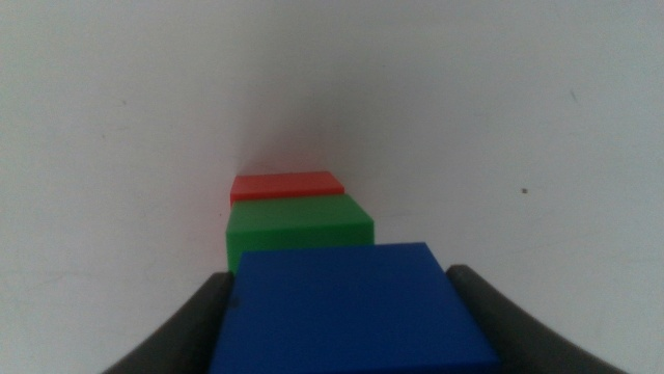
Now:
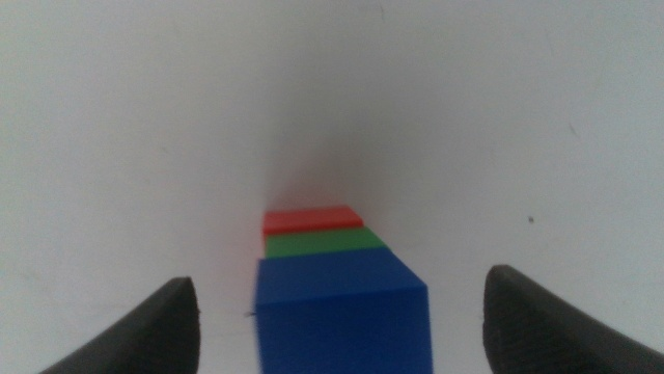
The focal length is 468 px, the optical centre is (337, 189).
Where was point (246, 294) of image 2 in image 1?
[215, 264]
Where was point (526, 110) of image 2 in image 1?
[526, 72]
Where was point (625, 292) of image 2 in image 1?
[616, 269]
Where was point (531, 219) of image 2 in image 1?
[525, 190]
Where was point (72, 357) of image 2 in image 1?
on the gripper
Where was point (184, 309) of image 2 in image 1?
on the gripper
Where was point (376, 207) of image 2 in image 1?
[359, 173]
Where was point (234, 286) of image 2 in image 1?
[202, 255]
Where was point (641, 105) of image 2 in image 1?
[648, 71]
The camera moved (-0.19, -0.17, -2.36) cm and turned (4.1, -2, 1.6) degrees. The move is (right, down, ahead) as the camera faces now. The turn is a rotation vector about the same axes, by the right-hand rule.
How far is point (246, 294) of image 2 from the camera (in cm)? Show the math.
Match in image 1: (215, 264)
Lens distortion: small
Without the rotation = (215, 264) rotated by (-4.1, 2, -1.6) degrees = (233, 301)
Parallax in x = 233 - 246 = -13 px
Pixels from centre = 233 - 337 = -104 px
Depth = (focal length * move right - pixels from centre * move ahead) / parallax = (468 * (-0.19) - (-104) * (-2.36)) / (-13) = (-88.92 - 245.44) / (-13) = -334.36 / (-13) = 25.7 cm
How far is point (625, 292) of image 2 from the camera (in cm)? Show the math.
Match in image 1: (616, 269)
Lens distortion: small
Without the rotation = (616, 269) rotated by (-4.1, 2, -1.6) degrees = (646, 298)
Parallax in x = 646 - 625 = 21 px
Pixels from centre = 646 - 337 = 309 px
Depth = (focal length * move right - pixels from centre * move ahead) / parallax = (468 * (-0.19) - 309 * (-2.36)) / 21 = (-88.92 - (-729.24)) / 21 = 640.32 / 21 = 30.5 cm
